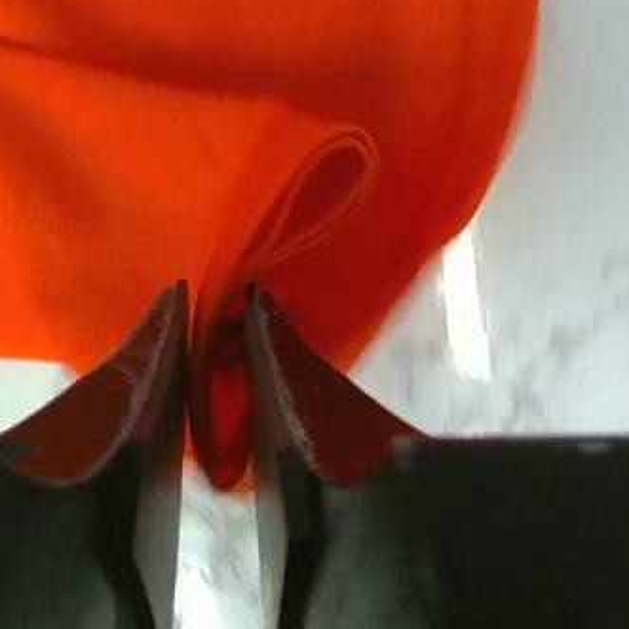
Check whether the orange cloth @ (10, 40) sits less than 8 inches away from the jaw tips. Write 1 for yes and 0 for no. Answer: 1
